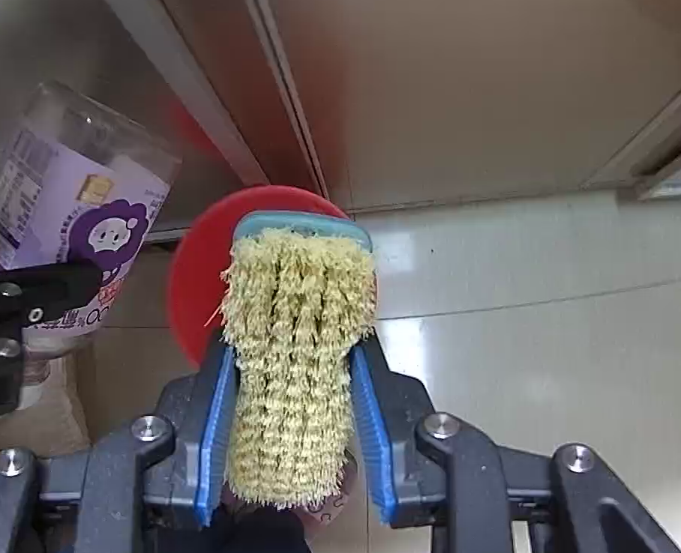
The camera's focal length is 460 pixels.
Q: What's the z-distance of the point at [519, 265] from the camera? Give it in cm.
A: 61.6 cm.
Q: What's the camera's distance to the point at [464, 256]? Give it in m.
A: 0.622 m.
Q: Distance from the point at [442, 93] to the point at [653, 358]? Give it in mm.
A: 568 mm.
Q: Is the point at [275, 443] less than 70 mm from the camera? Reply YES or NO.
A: NO.
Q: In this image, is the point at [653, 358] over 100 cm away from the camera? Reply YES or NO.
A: NO.
